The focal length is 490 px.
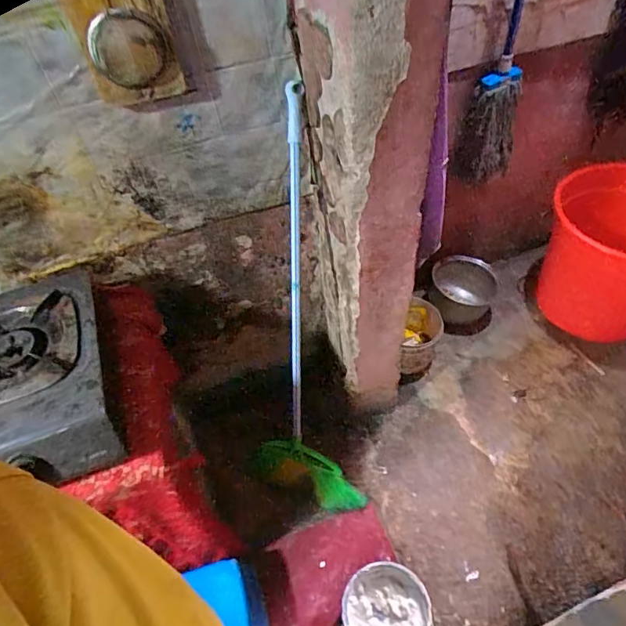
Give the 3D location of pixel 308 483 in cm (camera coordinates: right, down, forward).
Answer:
(-1.3, 47.8, 137.1)

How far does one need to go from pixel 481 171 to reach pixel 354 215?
0.832m

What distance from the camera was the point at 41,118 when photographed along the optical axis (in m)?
0.809

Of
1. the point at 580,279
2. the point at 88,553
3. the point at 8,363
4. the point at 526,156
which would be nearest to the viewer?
the point at 88,553

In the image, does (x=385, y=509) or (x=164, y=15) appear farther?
(x=385, y=509)

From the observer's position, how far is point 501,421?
1.506m

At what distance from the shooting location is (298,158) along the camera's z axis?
100.4 centimetres

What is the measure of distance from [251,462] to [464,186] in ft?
3.564

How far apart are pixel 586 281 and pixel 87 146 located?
154.1cm

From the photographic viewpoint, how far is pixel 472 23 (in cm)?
116.6

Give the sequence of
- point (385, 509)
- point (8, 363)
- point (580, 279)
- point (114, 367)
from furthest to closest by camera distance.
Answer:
point (580, 279)
point (385, 509)
point (114, 367)
point (8, 363)

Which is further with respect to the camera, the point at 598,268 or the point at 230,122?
the point at 598,268

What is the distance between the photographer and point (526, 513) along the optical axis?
1321 millimetres

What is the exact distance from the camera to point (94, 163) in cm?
89.6

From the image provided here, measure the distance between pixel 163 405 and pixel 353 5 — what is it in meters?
0.962

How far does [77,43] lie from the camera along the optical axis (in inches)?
28.43

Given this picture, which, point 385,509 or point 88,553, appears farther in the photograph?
point 385,509

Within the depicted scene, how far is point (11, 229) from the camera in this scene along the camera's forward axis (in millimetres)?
950

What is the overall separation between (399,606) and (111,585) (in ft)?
3.656

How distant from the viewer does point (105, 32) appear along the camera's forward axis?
0.699 m

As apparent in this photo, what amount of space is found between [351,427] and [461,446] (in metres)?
0.349

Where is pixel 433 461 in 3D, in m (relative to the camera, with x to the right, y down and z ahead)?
(0.342, 0.422, 1.372)

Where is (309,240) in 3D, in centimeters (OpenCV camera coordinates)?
(-0.9, -17.8, 119.4)
